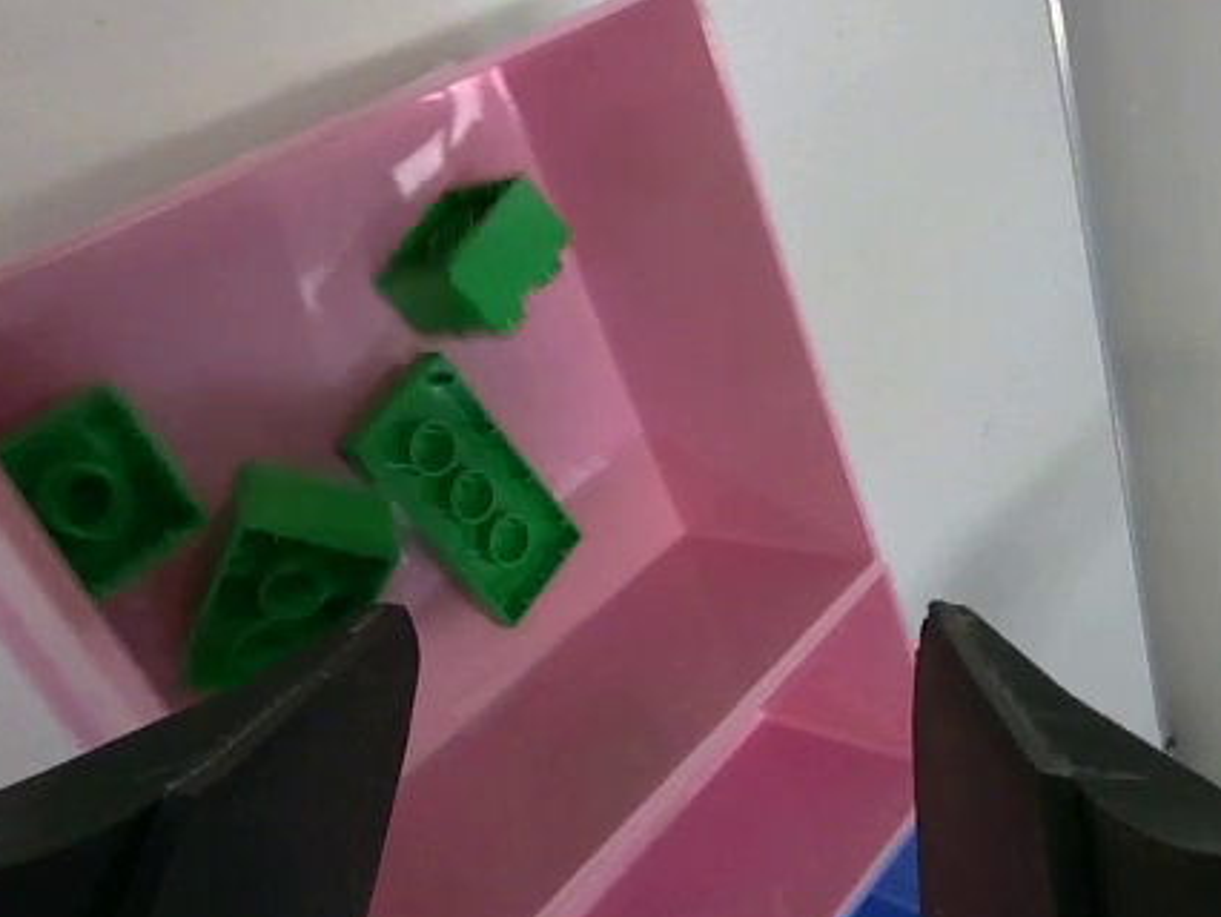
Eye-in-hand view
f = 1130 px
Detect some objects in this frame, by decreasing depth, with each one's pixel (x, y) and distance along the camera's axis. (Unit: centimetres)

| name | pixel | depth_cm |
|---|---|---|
| green toy brick | [485, 514] | 26.5 |
| green toy brick | [471, 265] | 24.0 |
| green toy brick | [305, 554] | 22.9 |

